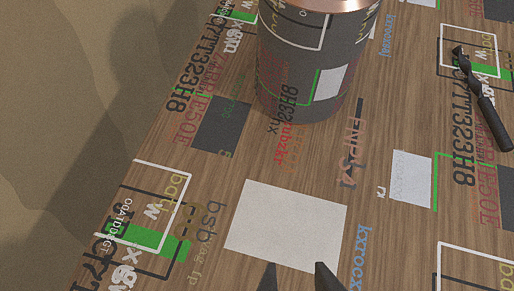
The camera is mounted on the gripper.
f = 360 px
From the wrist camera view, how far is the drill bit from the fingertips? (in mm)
250 mm, roughly.
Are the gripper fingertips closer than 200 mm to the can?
yes
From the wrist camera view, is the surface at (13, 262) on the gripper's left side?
yes
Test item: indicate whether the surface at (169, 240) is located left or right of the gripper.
Left.
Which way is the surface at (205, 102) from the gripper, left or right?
Pretty sure it's left.
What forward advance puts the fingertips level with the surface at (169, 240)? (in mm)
104 mm.
